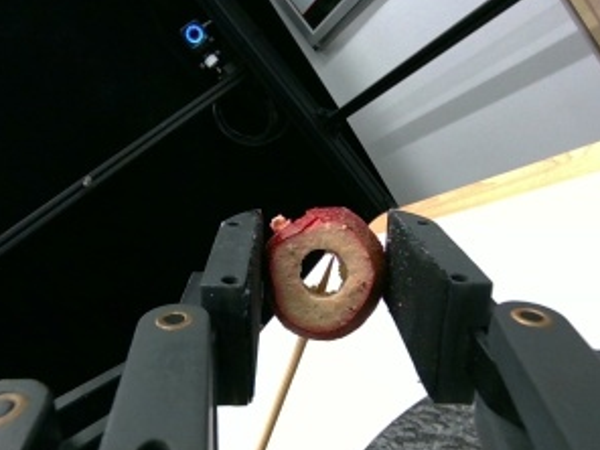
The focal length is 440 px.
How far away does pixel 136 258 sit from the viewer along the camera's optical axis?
1313 millimetres

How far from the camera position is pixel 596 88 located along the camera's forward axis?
127.7 centimetres

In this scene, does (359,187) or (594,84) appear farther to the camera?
(359,187)

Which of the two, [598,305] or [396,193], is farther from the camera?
[396,193]

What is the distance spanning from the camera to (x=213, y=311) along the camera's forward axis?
0.073 metres

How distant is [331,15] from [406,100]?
1.405 feet

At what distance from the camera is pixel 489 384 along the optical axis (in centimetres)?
6.9

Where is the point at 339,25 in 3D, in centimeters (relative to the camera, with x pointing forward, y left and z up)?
(167.2, -15.0, 76.2)

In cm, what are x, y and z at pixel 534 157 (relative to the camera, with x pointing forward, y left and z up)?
(148.9, -78.3, 22.8)

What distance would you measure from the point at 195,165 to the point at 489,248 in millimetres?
1229

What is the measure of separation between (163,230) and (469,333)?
1.371 meters

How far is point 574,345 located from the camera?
6.3cm

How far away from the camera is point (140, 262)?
131.8 centimetres

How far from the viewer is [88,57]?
134.3cm

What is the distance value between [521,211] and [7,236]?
3.980ft

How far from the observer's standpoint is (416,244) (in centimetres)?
8.7

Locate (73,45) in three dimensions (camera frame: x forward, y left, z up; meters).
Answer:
(1.325, 0.697, 0.554)

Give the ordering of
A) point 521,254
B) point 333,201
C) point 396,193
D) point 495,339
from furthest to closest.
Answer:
point 396,193 → point 333,201 → point 521,254 → point 495,339

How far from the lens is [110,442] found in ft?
0.150

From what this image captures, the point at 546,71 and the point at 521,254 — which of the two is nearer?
the point at 521,254

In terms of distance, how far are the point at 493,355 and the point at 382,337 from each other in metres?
0.300

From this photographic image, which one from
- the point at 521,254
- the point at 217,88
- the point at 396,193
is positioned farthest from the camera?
the point at 396,193

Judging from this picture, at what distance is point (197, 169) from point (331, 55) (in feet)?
2.450
